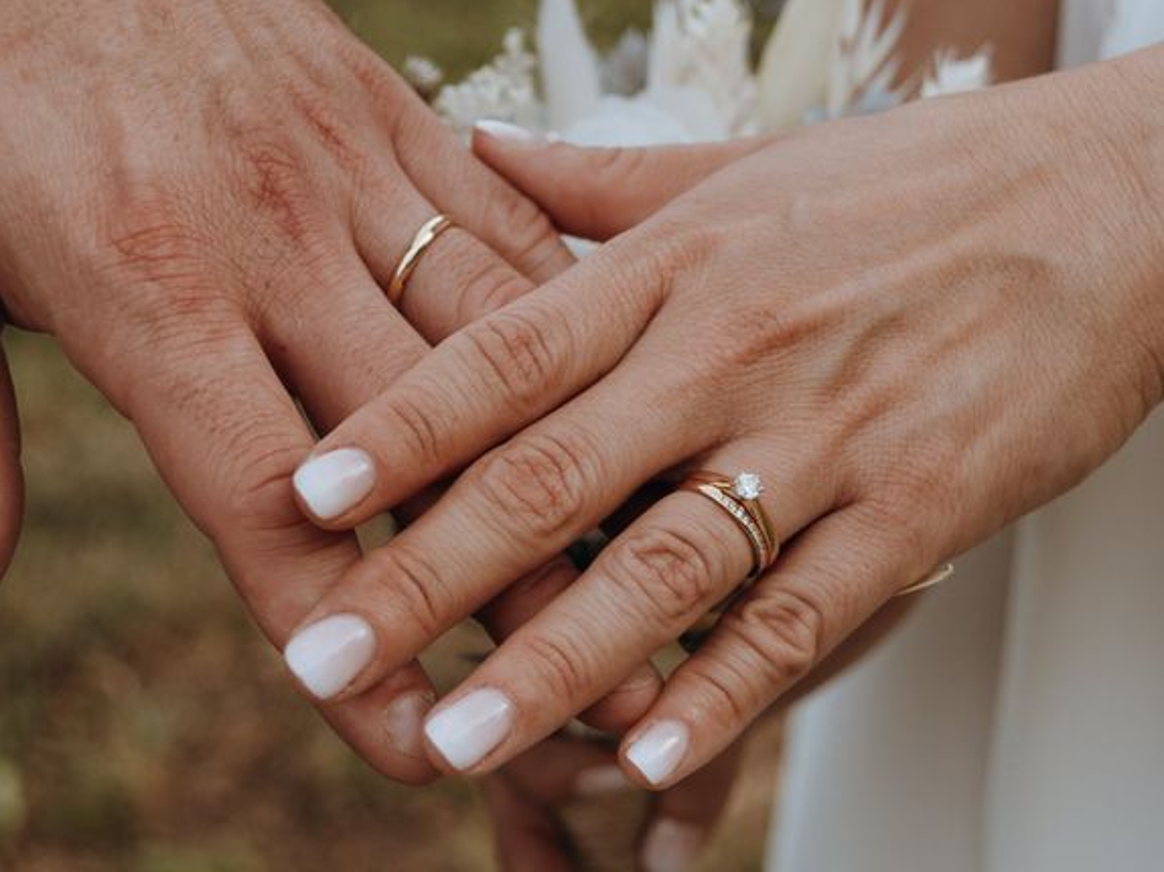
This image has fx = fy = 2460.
### How long is the thin gold ring at pixel <743, 516>, as best you can tell (millimetres)? Digits only.
18

